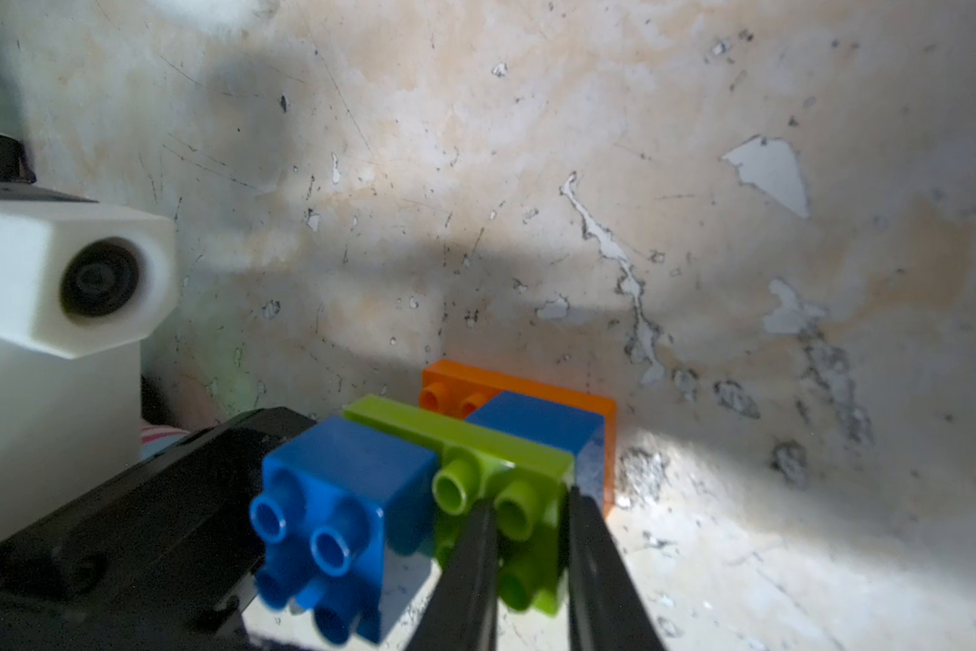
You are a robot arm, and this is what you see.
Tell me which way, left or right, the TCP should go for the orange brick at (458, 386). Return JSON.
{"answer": "left"}
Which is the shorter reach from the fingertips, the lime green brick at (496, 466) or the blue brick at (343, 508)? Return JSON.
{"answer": "lime green brick"}
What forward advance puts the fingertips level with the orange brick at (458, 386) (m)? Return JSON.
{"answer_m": 0.034}
